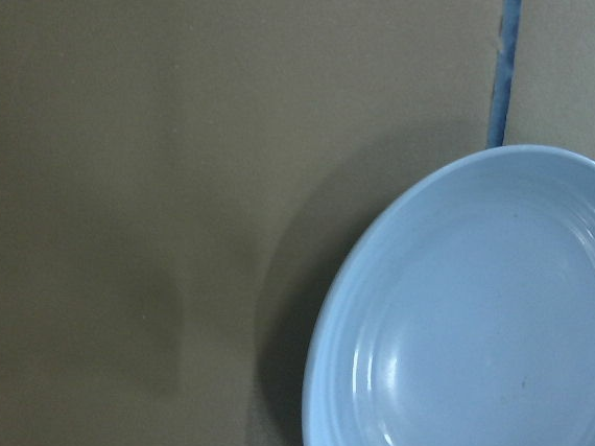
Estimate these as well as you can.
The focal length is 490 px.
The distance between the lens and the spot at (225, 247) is 190 mm.
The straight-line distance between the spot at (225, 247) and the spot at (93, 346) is 60 mm.
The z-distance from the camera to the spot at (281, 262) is 197 mm.
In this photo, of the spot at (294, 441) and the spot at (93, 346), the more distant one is the spot at (294, 441).
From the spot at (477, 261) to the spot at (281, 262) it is 93 mm.
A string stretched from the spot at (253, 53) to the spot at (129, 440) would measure 155 mm.
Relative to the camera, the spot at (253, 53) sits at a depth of 189 mm.
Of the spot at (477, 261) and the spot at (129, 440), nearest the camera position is the spot at (129, 440).
